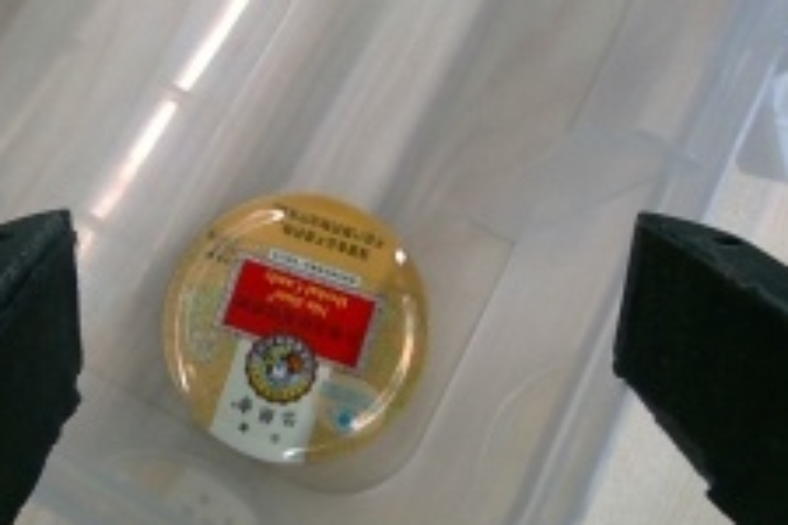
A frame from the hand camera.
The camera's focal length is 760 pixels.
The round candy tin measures 6.8 centimeters across.
